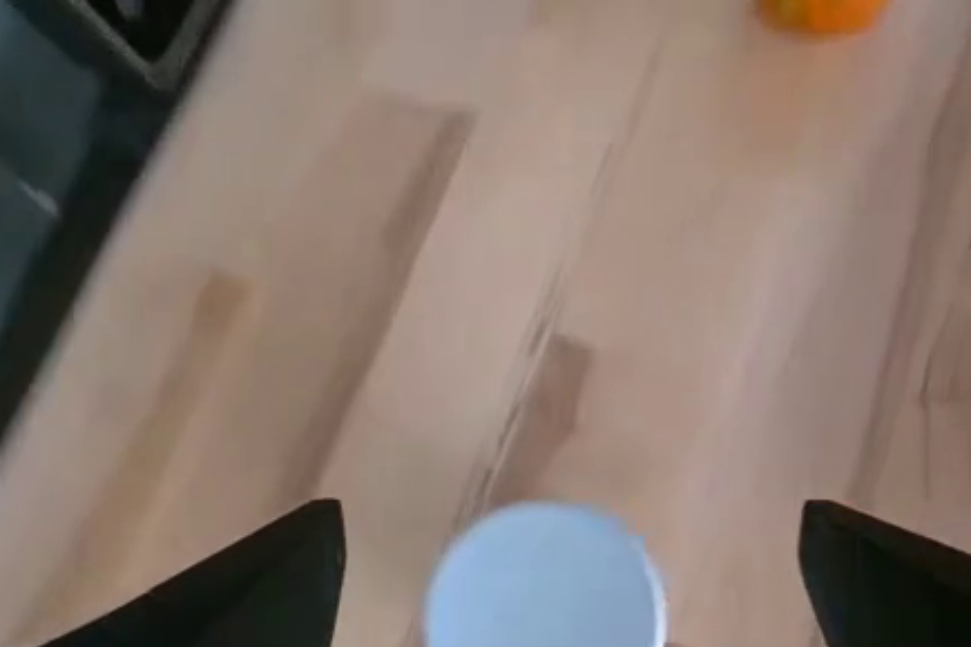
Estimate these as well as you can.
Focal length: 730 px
**Shift needed to aim at the white-capped pill bottle at (x=543, y=619), excluding any forward motion, in centimetres? Return JSON. Positive means right and up.**
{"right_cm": -0.6, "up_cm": -1.2}

